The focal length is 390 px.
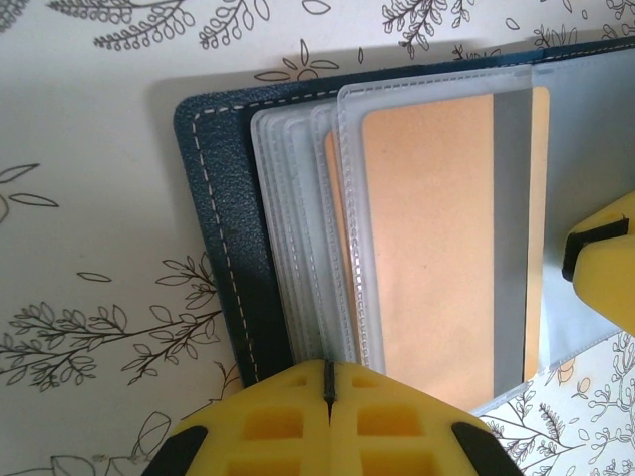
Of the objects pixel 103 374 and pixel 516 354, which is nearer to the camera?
pixel 103 374

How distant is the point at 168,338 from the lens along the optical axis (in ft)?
0.275

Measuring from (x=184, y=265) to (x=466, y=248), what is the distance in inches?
2.60

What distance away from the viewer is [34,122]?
6.8 cm

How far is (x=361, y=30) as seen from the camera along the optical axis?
0.295 ft

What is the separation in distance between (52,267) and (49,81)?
0.033 meters

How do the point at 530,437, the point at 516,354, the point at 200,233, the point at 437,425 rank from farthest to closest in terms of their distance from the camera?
the point at 530,437
the point at 516,354
the point at 200,233
the point at 437,425

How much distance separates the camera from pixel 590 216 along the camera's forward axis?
11.9cm

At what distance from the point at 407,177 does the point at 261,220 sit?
0.106 ft

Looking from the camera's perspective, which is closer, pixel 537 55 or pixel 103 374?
pixel 103 374

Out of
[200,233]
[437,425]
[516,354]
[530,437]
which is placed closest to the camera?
[437,425]

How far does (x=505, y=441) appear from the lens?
143 mm

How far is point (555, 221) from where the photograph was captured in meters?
0.116

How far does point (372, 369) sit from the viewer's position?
9.1 cm

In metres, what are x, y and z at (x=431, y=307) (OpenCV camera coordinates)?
(0.028, 0.017, 0.094)

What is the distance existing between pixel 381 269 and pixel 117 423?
2.57 inches

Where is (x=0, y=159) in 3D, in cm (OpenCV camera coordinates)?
(-5.4, -1.3, 6.7)

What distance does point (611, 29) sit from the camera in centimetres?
12.7

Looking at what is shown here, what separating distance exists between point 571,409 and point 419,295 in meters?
0.120

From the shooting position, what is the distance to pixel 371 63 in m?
0.092

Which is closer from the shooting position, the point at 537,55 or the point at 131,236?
the point at 131,236

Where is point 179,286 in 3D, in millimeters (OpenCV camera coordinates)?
(-29, 10, 83)

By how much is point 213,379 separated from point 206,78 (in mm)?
66
